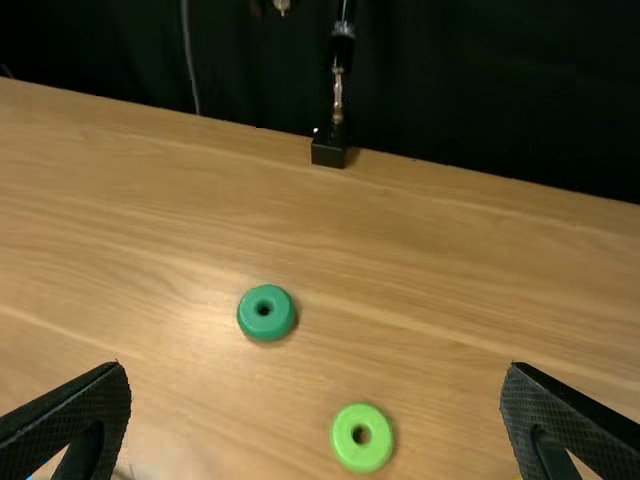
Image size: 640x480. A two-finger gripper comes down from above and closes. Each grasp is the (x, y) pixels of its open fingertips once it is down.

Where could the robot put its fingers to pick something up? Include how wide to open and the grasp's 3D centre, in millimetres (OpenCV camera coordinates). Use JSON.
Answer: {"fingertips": [[229, 328], [303, 303]], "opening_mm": 79, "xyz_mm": [-48, 76, 401]}

